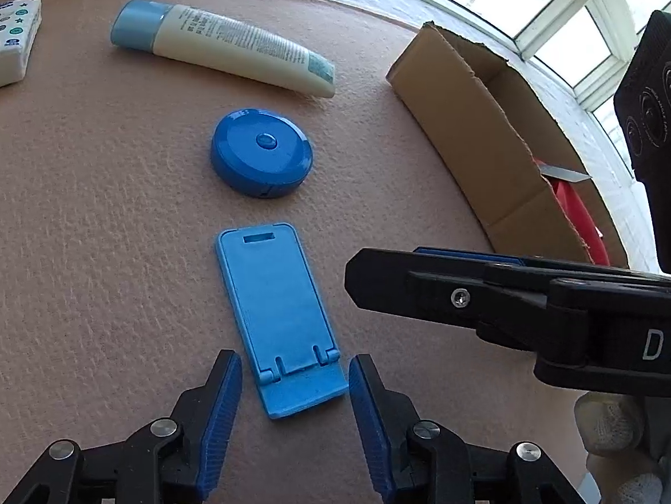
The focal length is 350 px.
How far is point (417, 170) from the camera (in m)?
0.22
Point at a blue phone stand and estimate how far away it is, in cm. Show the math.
Position in the image: (280, 319)
Edge pixels: (254, 226), (309, 408)
Size in the image = sqrt((309 - 254)^2 + (408 - 226)^2) = 190 px
Actual size ≈ 7.7 cm
Depth = focal length * actual size / size in the image = 350 * 7.7 / 190 = 14.2 cm
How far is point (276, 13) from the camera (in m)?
0.25
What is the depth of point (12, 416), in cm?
8.5
